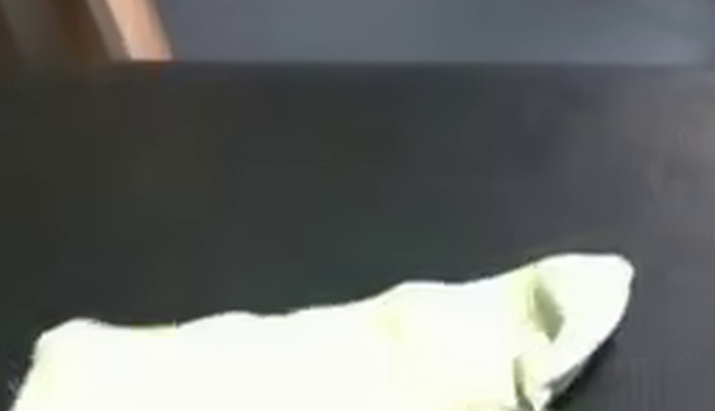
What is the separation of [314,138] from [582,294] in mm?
137

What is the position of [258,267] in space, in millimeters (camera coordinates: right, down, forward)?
(-30, 19, 294)

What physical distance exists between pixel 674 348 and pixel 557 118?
0.118m

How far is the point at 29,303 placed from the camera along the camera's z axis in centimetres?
30.0

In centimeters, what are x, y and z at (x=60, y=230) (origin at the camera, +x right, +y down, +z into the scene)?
(-9.8, 0.9, 32.7)

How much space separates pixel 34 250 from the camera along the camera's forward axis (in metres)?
0.321

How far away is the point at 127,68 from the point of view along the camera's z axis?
40.9 centimetres

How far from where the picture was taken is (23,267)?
0.315m

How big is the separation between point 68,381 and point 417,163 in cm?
13.2

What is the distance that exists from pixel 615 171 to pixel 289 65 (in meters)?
0.155

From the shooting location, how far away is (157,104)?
1.261 ft

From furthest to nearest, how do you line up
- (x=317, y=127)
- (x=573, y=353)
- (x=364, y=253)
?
(x=317, y=127) > (x=364, y=253) > (x=573, y=353)

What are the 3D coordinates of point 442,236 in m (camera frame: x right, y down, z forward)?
(0.028, 0.010, 0.290)

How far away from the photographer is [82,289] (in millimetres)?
301

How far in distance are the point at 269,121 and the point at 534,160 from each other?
107 mm

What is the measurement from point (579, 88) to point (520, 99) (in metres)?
0.023

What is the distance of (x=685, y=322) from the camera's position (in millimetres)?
242

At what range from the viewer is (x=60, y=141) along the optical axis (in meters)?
0.375

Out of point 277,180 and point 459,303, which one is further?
point 277,180

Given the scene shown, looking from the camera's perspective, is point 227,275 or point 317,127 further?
point 317,127

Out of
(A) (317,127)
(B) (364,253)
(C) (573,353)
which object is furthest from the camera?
(A) (317,127)

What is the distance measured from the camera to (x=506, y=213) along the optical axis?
29.3 centimetres
